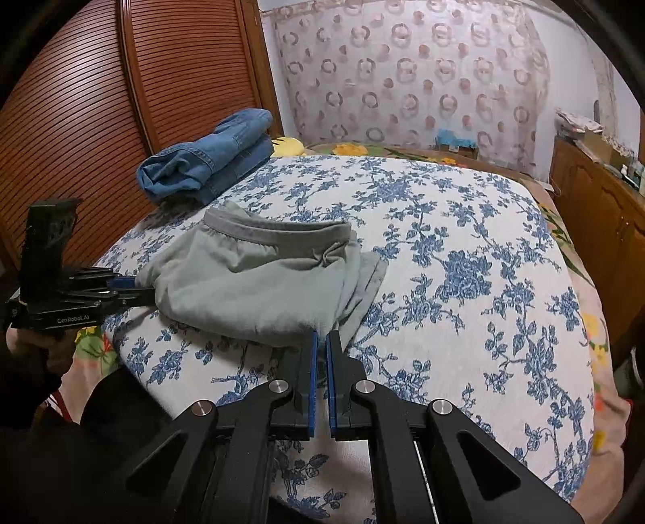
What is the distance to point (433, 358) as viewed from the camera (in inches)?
6.34

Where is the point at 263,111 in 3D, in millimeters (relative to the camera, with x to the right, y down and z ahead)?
(-125, -374, 475)

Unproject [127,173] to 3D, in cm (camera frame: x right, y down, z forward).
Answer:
(-70.0, -38.3, 67.4)

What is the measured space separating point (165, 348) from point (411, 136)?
2204 mm

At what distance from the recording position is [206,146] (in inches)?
14.00

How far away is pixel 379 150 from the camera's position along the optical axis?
1.34 m

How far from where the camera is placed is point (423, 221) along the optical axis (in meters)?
0.28

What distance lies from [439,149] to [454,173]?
5.248 ft

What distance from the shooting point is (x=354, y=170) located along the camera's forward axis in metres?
0.42

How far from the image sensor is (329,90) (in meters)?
1.77

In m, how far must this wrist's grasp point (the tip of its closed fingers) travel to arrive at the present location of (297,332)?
0.02

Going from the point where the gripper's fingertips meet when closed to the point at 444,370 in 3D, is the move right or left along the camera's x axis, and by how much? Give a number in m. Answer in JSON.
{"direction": "right", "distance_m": 0.086}

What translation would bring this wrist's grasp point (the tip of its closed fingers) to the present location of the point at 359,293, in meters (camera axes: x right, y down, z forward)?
(0.031, -0.024, 0.069)

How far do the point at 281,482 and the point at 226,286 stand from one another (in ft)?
0.49

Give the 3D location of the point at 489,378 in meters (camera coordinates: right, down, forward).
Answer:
(0.120, 0.070, 0.139)

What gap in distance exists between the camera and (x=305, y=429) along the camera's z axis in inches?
2.65

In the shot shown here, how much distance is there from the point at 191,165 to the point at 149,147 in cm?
65.5

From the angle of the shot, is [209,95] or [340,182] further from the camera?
[209,95]

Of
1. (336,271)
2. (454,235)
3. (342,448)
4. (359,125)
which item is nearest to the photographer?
(342,448)

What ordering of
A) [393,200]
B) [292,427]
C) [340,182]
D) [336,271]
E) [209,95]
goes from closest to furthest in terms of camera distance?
1. [292,427]
2. [336,271]
3. [393,200]
4. [340,182]
5. [209,95]

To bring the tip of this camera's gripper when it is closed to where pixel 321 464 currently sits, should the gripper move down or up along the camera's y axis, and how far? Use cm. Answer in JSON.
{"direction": "down", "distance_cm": 7.3}

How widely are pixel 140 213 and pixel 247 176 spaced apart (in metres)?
0.62

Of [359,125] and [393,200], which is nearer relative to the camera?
[393,200]

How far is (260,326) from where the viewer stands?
0.16m

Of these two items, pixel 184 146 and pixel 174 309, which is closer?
pixel 174 309

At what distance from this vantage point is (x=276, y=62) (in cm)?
169.4

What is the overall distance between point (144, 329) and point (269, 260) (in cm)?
15.6
